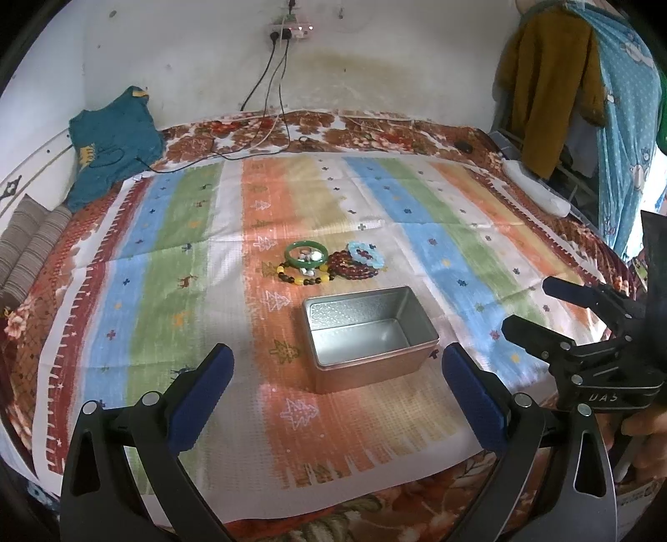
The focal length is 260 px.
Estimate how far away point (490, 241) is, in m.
0.552
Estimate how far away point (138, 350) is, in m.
0.260
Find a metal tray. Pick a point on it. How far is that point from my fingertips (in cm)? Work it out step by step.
Where the fingertips would meet: at (337, 341), depth ≈ 13.1 cm
Metal tray: at (364, 337), depth ≈ 33.1 cm
Forward = object depth - fingertip depth = 33.1 - 13.1 = 20.0 cm
Right of the fingertips ≈ 3.6 cm
Down from the fingertips ≈ 4.8 cm
Distance = sqrt(forward^2 + right^2 + down^2) = sqrt(20.0^2 + 3.6^2 + 4.8^2) = 20.9 cm
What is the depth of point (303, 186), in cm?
59.9
